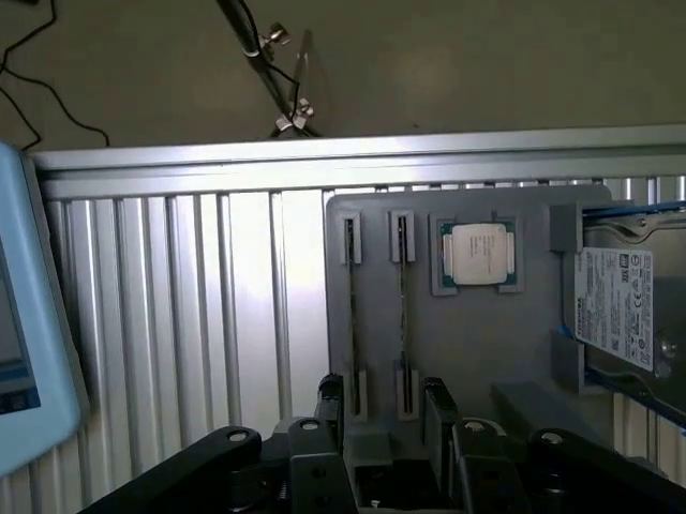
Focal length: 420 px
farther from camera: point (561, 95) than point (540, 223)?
Yes
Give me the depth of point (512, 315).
Roughly 305 mm
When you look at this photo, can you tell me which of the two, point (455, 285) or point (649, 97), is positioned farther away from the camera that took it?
Point (649, 97)
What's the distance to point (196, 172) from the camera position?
Roughly 314 mm
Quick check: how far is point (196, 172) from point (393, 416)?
Roughly 231 mm
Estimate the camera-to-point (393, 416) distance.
Roughly 308 mm
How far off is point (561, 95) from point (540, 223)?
Roughly 1053 mm
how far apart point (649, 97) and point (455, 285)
Roughly 1223 mm
